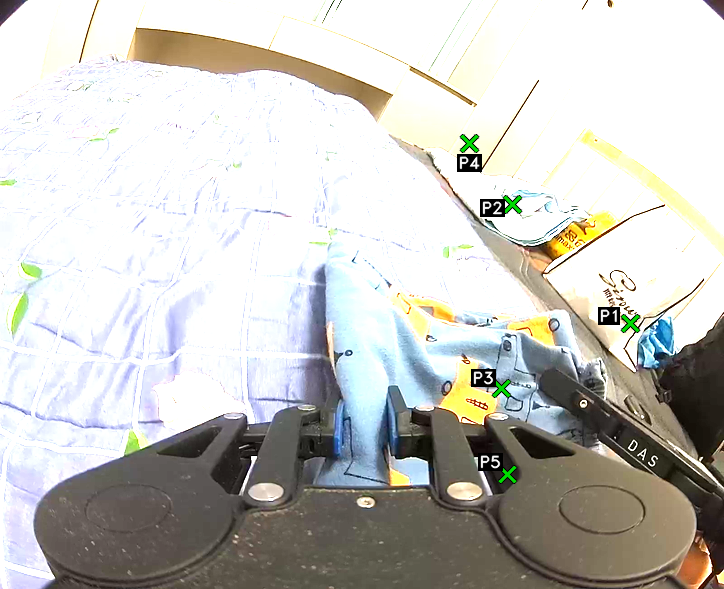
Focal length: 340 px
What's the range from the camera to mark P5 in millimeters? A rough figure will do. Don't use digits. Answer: seventy-two millimetres
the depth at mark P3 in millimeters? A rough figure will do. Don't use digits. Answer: two hundred eighteen millimetres
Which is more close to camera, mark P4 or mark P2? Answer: mark P2
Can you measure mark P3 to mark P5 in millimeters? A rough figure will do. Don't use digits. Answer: one hundred fifty-seven millimetres
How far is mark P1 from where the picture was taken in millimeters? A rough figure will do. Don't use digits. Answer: five hundred seventy-four millimetres
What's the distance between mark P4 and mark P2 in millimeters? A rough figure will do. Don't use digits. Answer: one thousand eight millimetres
